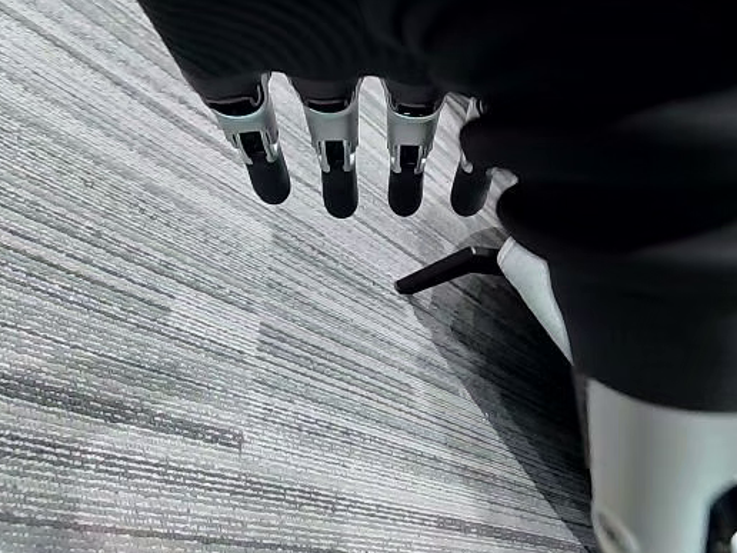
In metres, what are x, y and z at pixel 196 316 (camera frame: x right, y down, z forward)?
(-0.139, 0.033, 0.360)

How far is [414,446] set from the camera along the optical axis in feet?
1.53

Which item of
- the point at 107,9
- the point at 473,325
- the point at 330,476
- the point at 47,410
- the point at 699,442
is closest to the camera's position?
the point at 699,442

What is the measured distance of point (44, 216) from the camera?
0.31 meters

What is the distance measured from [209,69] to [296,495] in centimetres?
32.6

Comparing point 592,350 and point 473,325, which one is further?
point 473,325

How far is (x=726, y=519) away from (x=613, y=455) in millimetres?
22

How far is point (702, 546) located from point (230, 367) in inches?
12.91

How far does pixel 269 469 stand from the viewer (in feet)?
1.08

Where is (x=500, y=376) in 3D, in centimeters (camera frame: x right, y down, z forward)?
(21.1, 16.0, 70.8)

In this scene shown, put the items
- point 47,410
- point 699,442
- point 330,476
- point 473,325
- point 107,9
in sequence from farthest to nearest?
point 473,325, point 107,9, point 330,476, point 47,410, point 699,442

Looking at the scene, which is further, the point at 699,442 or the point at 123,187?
the point at 123,187

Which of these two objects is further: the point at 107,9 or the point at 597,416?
the point at 107,9

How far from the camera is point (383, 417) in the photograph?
0.46 metres

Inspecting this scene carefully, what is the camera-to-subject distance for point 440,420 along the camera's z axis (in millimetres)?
527

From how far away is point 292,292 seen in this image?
465 millimetres

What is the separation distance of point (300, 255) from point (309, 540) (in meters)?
0.29

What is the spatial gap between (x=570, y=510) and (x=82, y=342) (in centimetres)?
66.4

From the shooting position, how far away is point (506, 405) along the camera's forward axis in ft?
2.19

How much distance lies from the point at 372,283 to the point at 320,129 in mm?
444

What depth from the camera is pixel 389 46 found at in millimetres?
63

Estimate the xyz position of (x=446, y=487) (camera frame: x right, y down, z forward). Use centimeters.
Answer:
(8.3, 22.7, 46.9)

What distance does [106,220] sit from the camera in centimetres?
34.8
